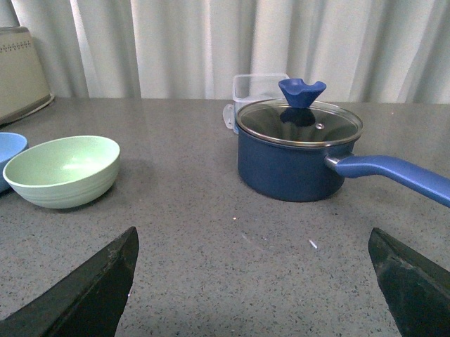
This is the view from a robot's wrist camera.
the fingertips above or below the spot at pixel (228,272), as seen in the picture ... above
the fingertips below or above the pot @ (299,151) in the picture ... below
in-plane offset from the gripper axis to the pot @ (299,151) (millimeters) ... right: 77, then down: 73
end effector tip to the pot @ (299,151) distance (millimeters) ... 244
